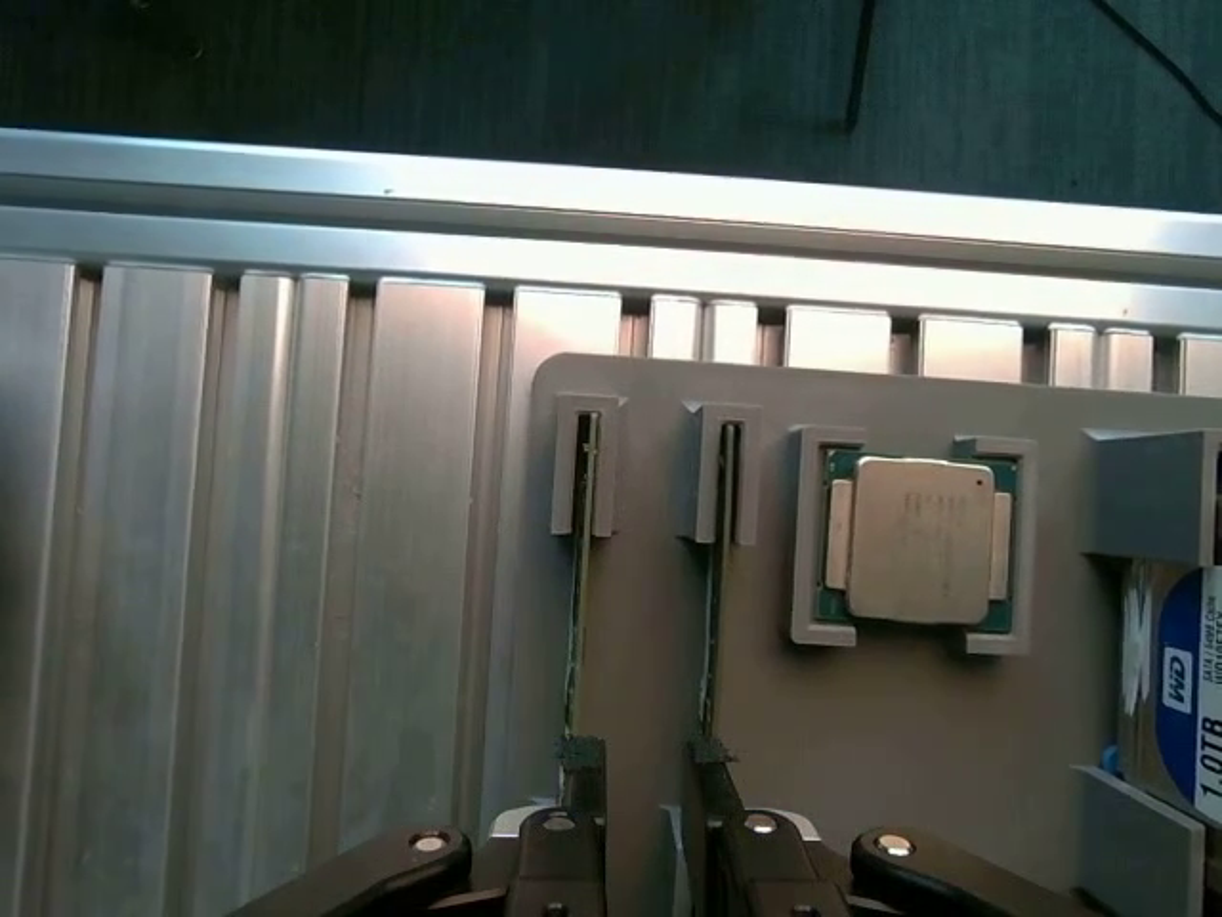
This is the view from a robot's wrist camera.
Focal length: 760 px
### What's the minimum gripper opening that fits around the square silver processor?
1.5 inches

